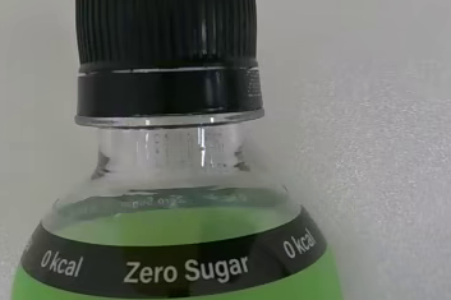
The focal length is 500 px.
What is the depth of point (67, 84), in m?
0.126
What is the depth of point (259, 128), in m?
0.125
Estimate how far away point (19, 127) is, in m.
0.130
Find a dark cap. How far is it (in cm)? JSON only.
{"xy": [166, 40], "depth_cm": 8.2}
